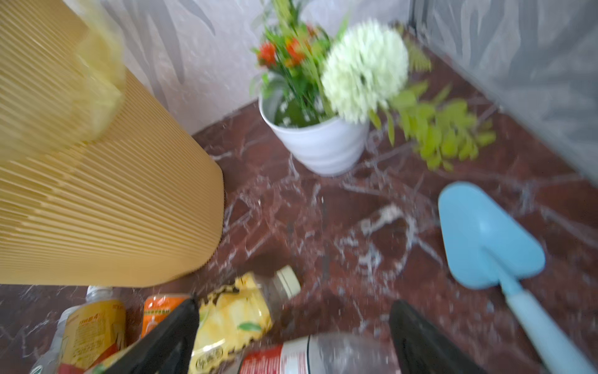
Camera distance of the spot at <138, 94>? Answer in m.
Close to 0.239 m.
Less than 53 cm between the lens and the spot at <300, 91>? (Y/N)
Y
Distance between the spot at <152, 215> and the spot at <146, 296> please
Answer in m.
Somewhere around 0.189 m.
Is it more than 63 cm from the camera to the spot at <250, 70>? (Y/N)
N
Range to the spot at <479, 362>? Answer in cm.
Approximately 17.6 cm.
